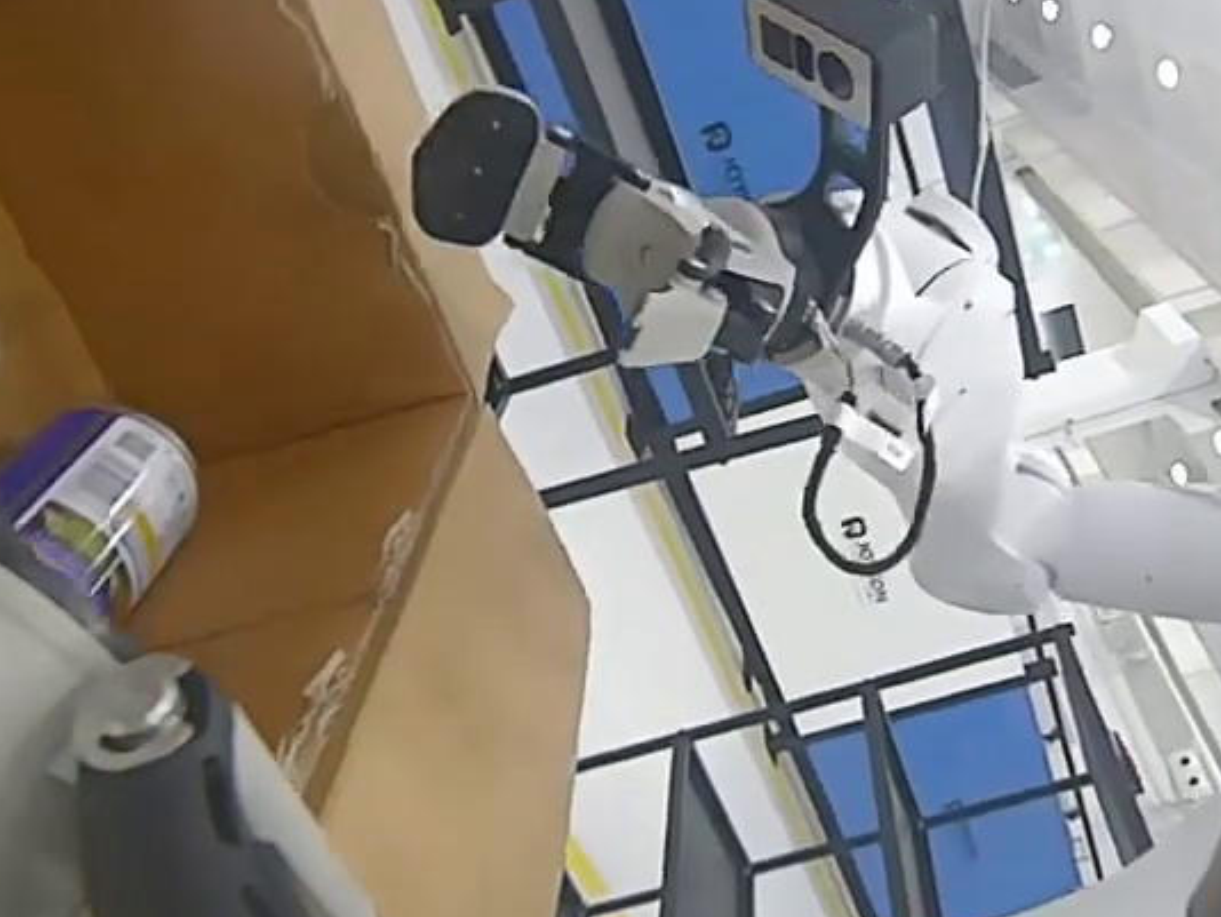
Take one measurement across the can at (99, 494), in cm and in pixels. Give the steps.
Real size ≈ 6.5 cm
Edge pixels: (38, 433), (167, 562)
Apparent size = √((167 - 38)² + (562 - 433)²) = 182 px
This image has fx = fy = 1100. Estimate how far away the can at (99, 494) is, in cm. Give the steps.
Depth = focal length · real size / apparent size = 1100 · 6.5 / 182 = 39.3 cm
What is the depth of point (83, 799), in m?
0.073
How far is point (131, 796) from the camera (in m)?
0.071
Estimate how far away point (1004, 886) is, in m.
2.997
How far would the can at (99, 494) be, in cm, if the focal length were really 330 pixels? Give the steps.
Depth = focal length · real size / apparent size = 330 · 6.5 / 182 = 11.8 cm
